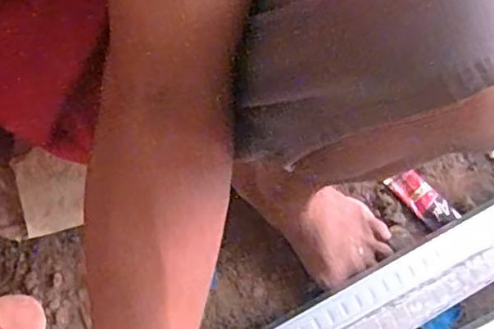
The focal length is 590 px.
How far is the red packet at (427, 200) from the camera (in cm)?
66.0
